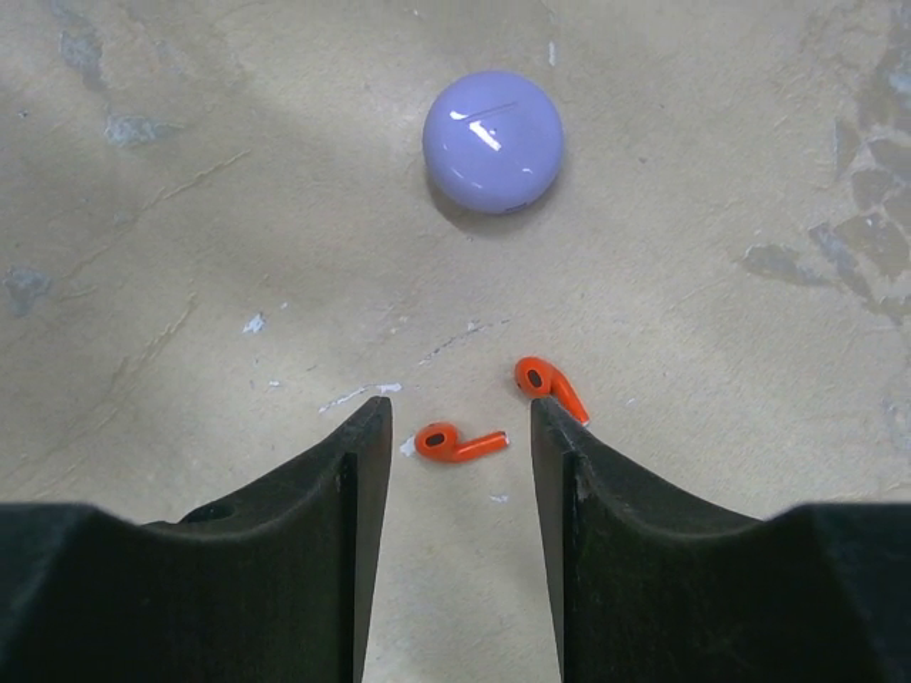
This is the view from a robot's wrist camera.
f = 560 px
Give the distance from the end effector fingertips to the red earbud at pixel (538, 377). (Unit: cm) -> 4.6 centimeters.
